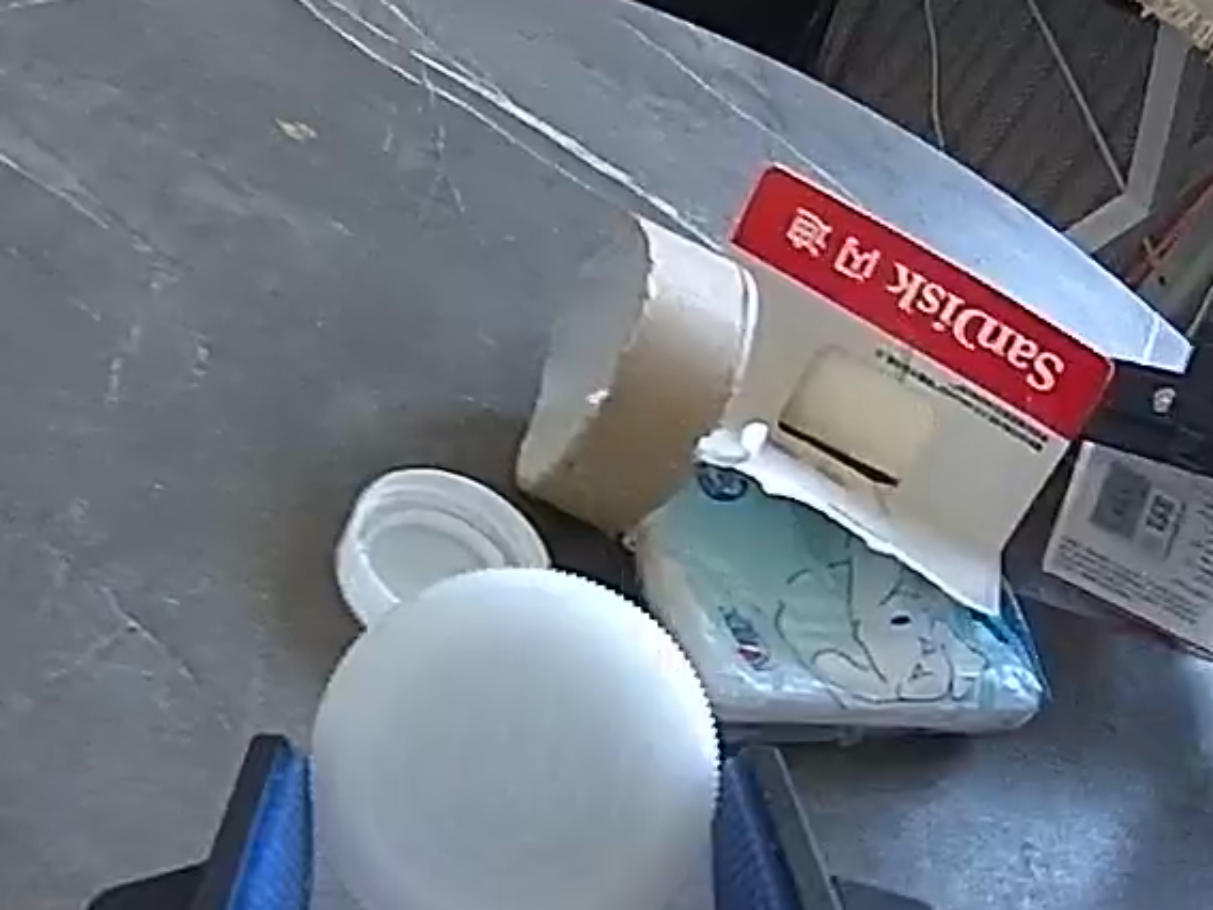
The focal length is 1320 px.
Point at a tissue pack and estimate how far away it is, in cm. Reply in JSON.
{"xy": [844, 614], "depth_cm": 20.8}
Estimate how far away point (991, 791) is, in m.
0.219
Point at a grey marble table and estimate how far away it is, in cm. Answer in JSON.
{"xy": [11, 400], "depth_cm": 18.8}
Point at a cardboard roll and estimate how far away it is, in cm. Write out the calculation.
Position in the image: (646, 400)
Edge pixels: (572, 515), (699, 242)
Apparent size = sqrt((699 - 572)^2 + (515 - 242)^2) = 301 px
Physical size ≈ 4.7 cm
Distance from the camera = focal length * physical size / apparent size = 1320 * 4.7 / 301 = 20.6 cm
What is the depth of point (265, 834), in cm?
10.0
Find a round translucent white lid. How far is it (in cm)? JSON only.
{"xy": [517, 774], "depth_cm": 11.6}
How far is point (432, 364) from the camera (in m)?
0.238
